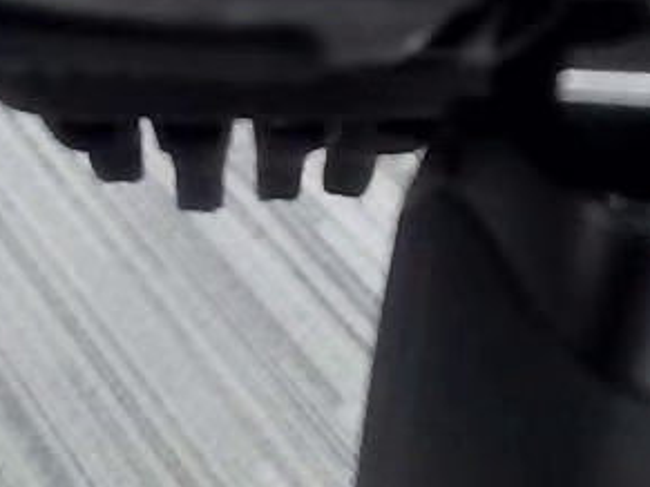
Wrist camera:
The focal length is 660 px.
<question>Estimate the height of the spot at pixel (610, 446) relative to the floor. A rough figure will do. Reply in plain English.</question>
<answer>Its height is 51 cm.</answer>
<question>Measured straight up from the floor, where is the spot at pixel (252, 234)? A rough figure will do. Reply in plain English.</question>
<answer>Its height is 0 cm.</answer>
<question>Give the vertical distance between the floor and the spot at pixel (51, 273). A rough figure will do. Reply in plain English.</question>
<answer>It's 0 cm up.</answer>
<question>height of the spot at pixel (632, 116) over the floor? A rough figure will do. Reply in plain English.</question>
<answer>Its height is 51 cm.</answer>
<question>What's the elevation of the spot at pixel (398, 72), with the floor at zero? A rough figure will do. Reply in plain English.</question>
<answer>It's 51 cm up.</answer>
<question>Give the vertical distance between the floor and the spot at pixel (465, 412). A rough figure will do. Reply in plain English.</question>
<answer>Its height is 50 cm.</answer>
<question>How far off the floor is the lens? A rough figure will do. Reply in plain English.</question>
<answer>The camera is at 55 cm.</answer>
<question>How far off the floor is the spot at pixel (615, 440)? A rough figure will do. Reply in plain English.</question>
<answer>It's 51 cm up.</answer>
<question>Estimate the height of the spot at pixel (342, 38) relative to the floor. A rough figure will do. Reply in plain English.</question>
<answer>Its height is 51 cm.</answer>
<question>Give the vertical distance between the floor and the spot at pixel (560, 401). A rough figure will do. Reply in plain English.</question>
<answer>Its height is 51 cm.</answer>
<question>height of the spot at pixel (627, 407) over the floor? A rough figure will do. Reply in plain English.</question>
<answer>Its height is 51 cm.</answer>
